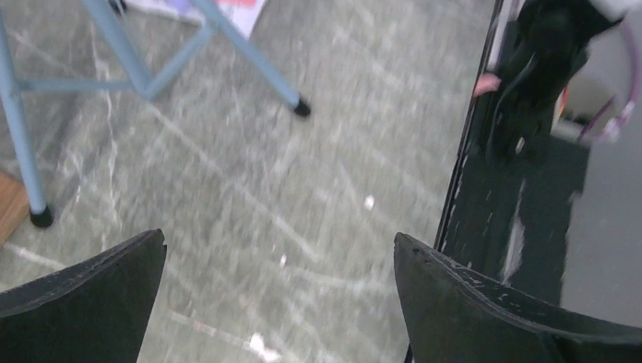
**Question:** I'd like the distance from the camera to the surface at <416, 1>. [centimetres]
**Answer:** Roughly 53.2cm.

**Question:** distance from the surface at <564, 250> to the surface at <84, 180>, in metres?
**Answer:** Roughly 0.495m.

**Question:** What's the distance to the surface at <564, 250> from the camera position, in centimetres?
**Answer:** Roughly 40.0cm.

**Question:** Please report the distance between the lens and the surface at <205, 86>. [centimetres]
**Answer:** Roughly 46.4cm.

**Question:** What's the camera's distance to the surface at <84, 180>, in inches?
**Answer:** Roughly 16.1in.

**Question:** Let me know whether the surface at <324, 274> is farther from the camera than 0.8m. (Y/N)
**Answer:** N.

